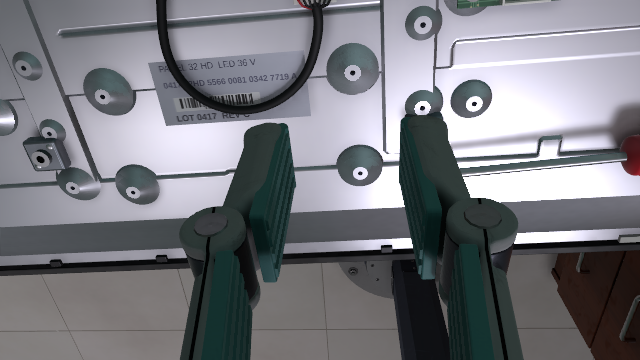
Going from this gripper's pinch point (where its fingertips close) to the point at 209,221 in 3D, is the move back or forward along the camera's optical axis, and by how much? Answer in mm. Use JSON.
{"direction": "back", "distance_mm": 31}

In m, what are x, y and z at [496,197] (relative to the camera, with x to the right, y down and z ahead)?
(0.105, 0.010, 0.272)

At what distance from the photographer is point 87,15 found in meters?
0.228

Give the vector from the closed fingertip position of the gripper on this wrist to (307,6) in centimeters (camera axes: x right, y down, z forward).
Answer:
(-1.3, -8.0, 7.5)

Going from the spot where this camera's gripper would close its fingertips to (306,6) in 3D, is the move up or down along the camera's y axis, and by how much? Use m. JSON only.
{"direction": "up", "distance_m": 0.080}

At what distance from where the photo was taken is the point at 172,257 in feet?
1.115

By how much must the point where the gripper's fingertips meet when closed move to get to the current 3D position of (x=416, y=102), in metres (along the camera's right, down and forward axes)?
(0.043, -0.040, 0.103)

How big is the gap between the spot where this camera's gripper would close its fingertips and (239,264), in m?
0.047

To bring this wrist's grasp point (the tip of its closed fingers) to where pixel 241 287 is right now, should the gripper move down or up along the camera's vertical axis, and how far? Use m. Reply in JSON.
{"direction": "down", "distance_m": 0.024}

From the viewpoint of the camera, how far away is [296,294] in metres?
1.292

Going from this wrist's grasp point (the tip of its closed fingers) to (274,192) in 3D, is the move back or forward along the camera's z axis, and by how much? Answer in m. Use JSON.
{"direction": "back", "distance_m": 0.019}

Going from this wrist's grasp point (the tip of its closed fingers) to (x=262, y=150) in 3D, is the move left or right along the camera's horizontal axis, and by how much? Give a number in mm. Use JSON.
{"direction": "left", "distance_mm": 24}

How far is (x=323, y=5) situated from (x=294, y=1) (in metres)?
0.014

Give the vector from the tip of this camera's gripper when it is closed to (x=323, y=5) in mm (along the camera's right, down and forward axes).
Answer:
(-6, -80, 74)

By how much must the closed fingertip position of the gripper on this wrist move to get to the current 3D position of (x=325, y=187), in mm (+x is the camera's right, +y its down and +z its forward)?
(-4, 5, 138)

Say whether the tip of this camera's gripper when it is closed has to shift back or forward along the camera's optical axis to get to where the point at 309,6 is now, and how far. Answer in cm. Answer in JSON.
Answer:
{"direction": "forward", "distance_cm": 7.5}

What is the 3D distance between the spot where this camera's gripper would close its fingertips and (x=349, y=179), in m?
0.130

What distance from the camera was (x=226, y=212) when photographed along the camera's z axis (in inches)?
4.24
